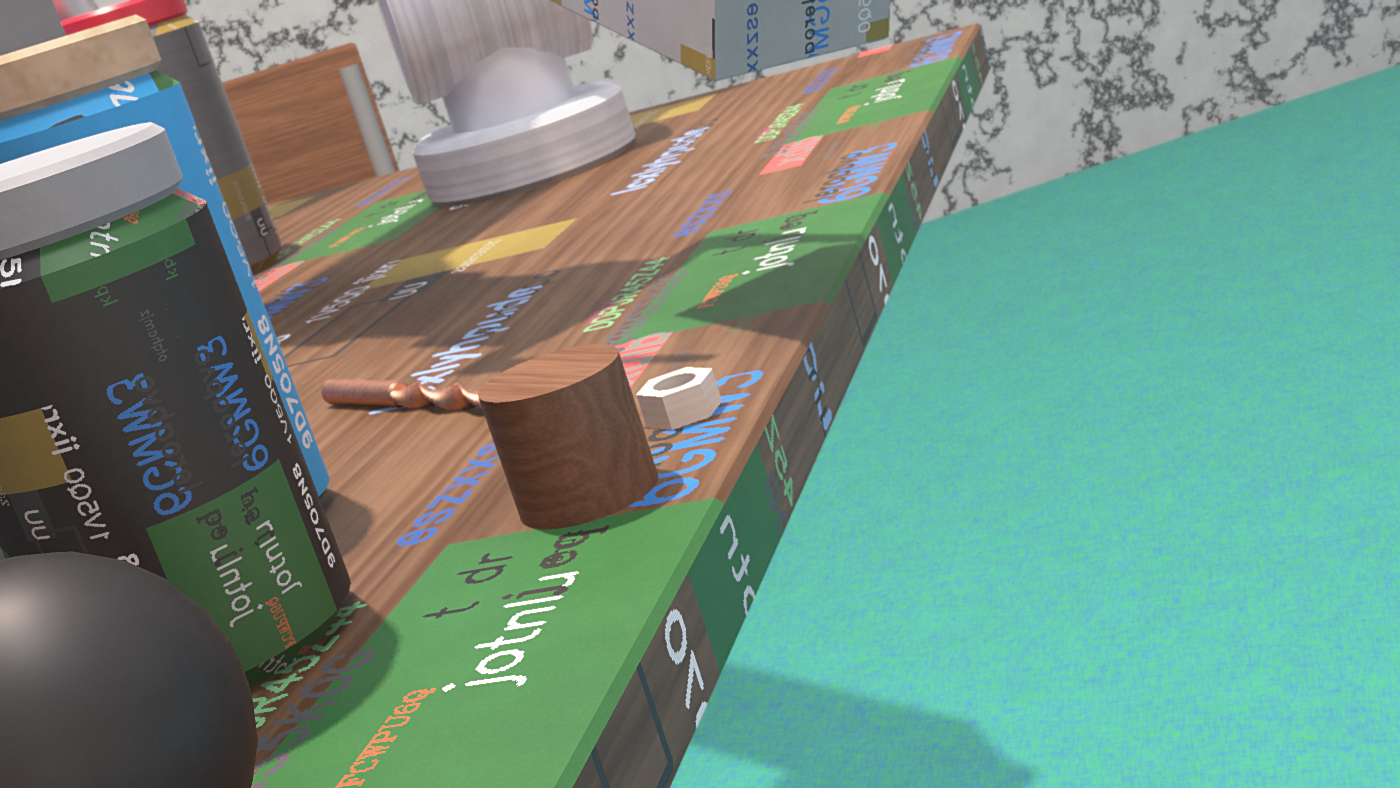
The spot at pixel (x=208, y=94) or the nut @ (x=679, y=398), which one's closer?
The nut @ (x=679, y=398)

How far is the cylinder @ (x=569, y=436) from me, looking through this camera in cm?
41.7 cm

Which of the spot at pixel (x=1357, y=470) and the spot at pixel (x=141, y=220) is at the front, depth-wise?
The spot at pixel (x=141, y=220)

